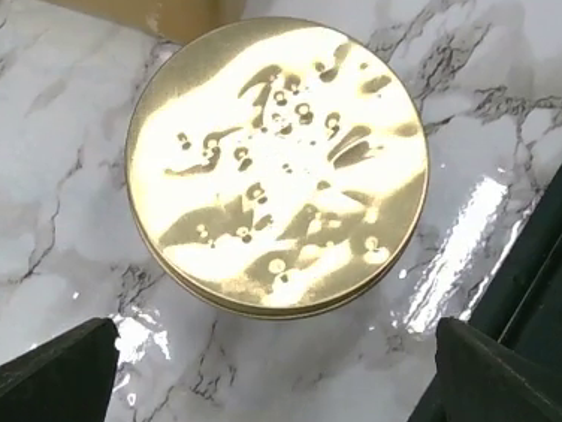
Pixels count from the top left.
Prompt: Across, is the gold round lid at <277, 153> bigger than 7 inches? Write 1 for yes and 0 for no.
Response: 0

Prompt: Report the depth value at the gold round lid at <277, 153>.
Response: roughly 6.3 inches

